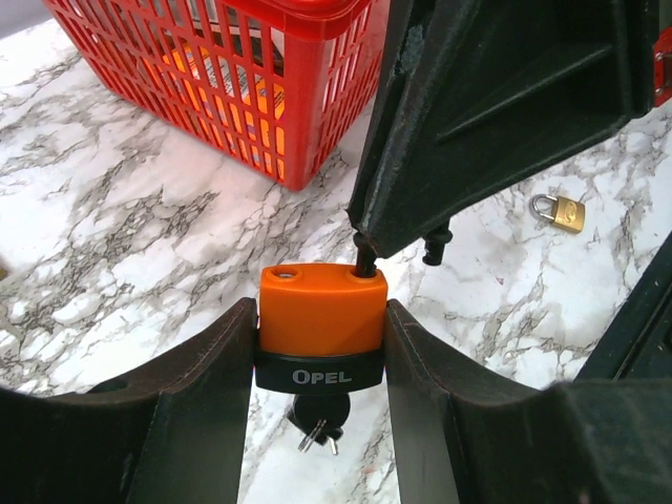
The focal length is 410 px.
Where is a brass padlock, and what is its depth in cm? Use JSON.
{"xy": [568, 217], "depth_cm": 44.4}
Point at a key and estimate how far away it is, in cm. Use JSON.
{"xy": [318, 415], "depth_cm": 15.0}
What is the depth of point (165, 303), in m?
0.37
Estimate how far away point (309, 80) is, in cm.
26.1
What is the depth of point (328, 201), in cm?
43.2
